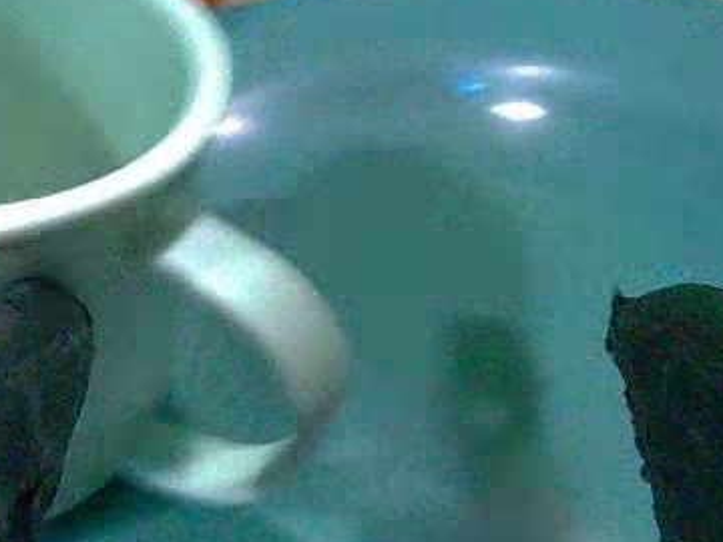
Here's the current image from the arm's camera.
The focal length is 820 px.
Question: how far is pixel (509, 372) from pixel (324, 107) in real life
Answer: approximately 8.9 centimeters

Question: Give me the direct distance from pixel (679, 308) to pixel (563, 247).
Answer: approximately 9.4 centimeters

Question: How distant is pixel (239, 257) from pixel (687, 7)?
Answer: approximately 15.8 centimeters

